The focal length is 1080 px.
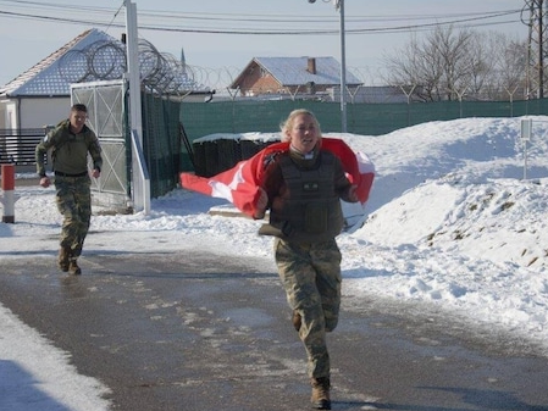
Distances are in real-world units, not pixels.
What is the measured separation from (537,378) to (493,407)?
0.79 meters

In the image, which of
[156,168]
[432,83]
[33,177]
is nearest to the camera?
[156,168]

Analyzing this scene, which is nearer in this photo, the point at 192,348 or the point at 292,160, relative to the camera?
the point at 292,160

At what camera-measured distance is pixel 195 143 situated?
27.3 metres

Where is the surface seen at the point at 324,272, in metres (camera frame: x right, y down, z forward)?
(0.31, 0.42, 6.68)

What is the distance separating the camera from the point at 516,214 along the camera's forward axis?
13483 mm

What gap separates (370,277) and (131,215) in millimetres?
9007

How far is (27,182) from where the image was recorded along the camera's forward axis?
33127 millimetres

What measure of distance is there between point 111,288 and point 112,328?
2.24 meters

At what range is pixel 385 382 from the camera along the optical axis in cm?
710

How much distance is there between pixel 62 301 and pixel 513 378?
5090 millimetres

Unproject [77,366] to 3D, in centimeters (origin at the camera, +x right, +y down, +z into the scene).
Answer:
(-141, 115, 776)

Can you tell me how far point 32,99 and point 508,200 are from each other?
3690 cm

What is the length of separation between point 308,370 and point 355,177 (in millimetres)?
1273

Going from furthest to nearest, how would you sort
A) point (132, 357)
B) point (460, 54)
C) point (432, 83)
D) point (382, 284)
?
point (460, 54), point (432, 83), point (382, 284), point (132, 357)

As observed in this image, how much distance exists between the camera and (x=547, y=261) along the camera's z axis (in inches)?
454

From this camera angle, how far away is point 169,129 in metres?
24.7

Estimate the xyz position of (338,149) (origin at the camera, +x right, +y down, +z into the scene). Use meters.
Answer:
(0.42, -0.36, 6.97)

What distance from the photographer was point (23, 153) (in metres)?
41.1

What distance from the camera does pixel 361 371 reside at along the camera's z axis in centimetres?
743

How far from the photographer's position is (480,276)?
432 inches

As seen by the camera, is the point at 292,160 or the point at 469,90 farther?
the point at 469,90

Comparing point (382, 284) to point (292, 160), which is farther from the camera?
point (382, 284)
